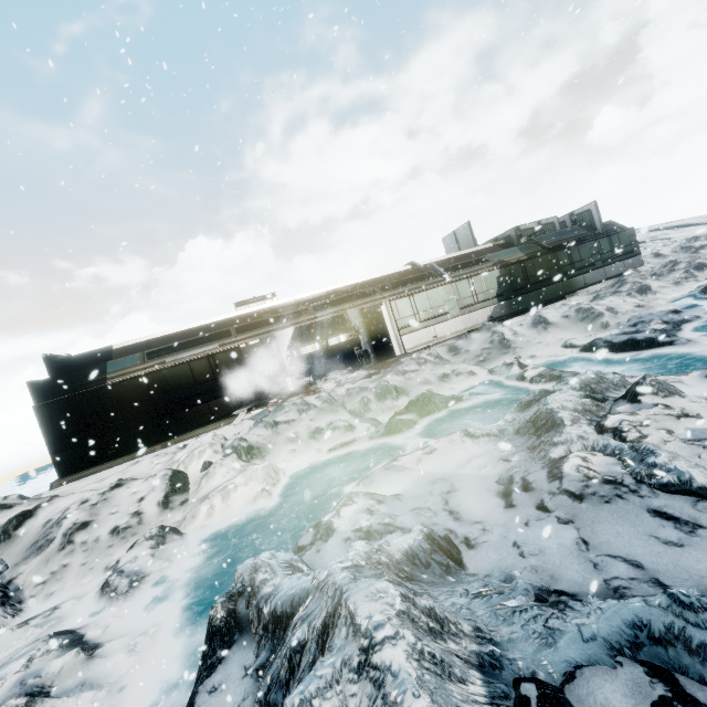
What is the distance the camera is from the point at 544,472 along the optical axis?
184 inches

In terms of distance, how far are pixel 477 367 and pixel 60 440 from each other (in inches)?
600

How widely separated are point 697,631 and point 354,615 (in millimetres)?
1914

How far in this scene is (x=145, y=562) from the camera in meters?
6.16

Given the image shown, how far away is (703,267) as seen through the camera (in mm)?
17328

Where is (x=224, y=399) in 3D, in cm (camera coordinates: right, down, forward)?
(-522, 186, 1433)

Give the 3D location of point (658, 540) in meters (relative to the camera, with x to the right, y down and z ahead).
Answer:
(2.79, 1.71, 3.22)

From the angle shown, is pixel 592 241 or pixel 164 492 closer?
pixel 164 492

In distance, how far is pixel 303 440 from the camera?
995 centimetres

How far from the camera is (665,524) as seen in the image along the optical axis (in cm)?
334

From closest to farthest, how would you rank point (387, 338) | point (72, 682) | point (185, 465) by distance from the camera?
point (72, 682)
point (185, 465)
point (387, 338)

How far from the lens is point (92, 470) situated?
12.2 metres

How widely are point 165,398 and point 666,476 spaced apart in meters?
14.5

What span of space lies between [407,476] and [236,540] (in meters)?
3.39

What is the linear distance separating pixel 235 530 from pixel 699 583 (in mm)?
6805

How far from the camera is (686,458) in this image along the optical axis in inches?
160

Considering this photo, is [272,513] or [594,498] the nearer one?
[594,498]

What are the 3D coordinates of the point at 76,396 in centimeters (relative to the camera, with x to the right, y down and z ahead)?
(-999, 154, 1277)

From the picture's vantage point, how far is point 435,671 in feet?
5.92

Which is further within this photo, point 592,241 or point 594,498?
point 592,241

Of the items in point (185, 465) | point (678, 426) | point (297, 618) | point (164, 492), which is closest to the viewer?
point (297, 618)

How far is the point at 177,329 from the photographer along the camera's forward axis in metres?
16.8

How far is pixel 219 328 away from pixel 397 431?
36.2 feet
